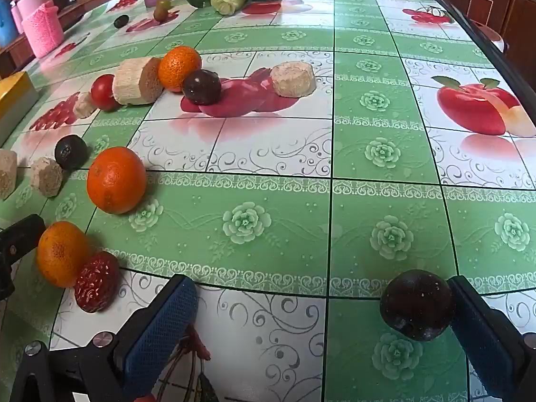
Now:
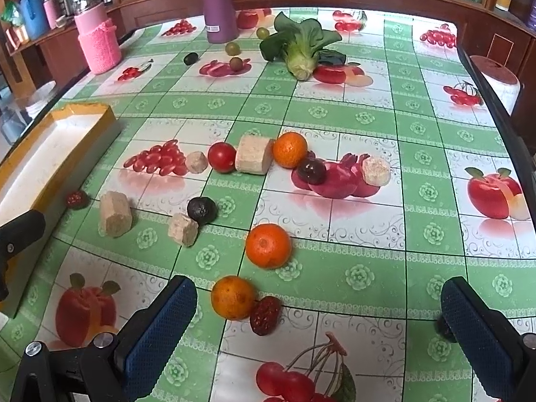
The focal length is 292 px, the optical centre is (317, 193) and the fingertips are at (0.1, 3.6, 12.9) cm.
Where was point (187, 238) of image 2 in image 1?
[47, 185]
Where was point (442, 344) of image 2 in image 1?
[403, 345]
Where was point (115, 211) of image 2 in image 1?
out of view
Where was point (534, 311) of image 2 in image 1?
out of view
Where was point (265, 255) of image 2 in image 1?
[102, 190]
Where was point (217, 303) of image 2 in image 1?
[37, 259]
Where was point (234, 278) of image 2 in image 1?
[60, 224]
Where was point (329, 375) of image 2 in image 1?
[179, 391]
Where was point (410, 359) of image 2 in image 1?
[335, 376]
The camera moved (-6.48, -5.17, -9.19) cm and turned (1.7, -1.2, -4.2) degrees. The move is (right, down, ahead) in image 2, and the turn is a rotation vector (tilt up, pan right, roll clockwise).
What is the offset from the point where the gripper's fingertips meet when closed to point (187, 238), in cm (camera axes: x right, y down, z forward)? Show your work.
In image 1: (47, 185)
Lens distortion: too large to triangulate
Estimated depth ~ 22.5 cm
Right of the camera ~ -10.8 cm
Down from the camera ~ 3.8 cm
From the fingertips = (right, down, depth) - fingertips = (-10.8, 3.8, 22.5) - (0.1, 3.6, 12.9) = (-10.9, 0.2, 9.6) cm
Between the fingers? no
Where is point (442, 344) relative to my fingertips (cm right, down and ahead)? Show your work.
In image 1: (403, 345)
Lens distortion: too large to triangulate
Estimated depth ~ 18.7 cm
Right of the camera ~ 9.6 cm
Down from the camera ~ 11.5 cm
From the fingertips = (right, down, depth) - fingertips = (9.6, 11.5, 18.7) - (0.1, 3.6, 12.9) = (9.5, 7.9, 5.8) cm
Between the fingers? no
